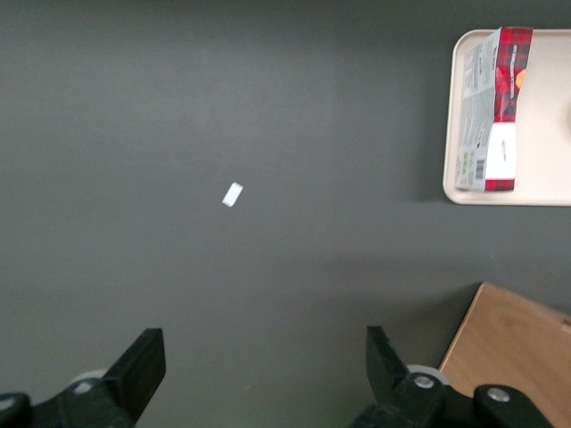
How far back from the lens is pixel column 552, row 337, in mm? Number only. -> 408
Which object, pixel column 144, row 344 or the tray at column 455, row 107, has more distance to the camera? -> tray at column 455, row 107
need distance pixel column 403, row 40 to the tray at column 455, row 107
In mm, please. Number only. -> 133
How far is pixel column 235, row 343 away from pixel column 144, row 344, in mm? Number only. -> 516
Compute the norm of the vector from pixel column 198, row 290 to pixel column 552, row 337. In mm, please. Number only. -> 508
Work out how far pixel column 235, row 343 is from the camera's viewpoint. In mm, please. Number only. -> 614
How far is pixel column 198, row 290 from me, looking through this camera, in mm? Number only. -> 601
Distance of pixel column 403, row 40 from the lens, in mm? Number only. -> 537
